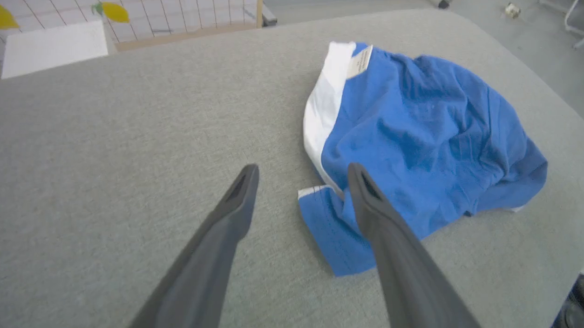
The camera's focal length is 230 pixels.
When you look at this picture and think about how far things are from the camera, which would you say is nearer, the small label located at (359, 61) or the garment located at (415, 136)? the garment
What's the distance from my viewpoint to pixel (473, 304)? ~186 millimetres
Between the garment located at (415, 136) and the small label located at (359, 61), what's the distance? ~88 millimetres
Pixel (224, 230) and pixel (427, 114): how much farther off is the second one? ~119 millimetres
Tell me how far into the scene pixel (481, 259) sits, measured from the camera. ~203 millimetres
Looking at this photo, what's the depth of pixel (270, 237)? ~176 millimetres
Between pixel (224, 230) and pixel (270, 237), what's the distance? ~105 millimetres
